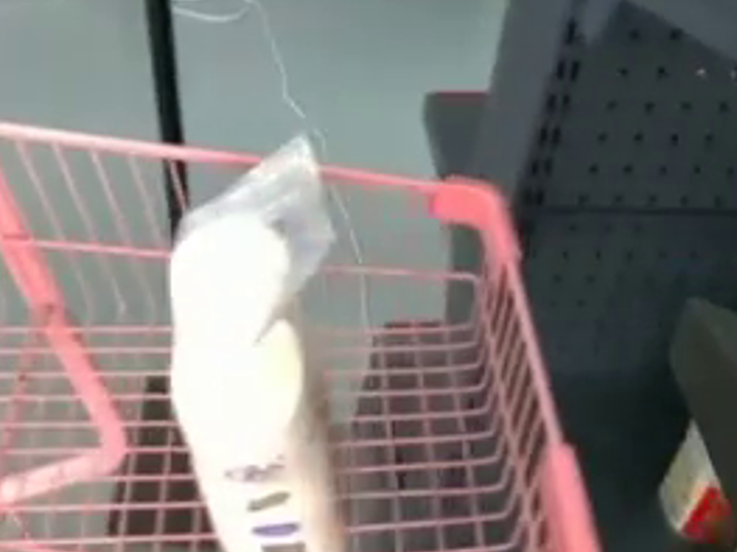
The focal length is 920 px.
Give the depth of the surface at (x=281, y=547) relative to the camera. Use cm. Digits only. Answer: 48.4
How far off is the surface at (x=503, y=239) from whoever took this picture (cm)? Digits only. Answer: 56.7
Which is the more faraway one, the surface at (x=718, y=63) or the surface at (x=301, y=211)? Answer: surface at (x=718, y=63)
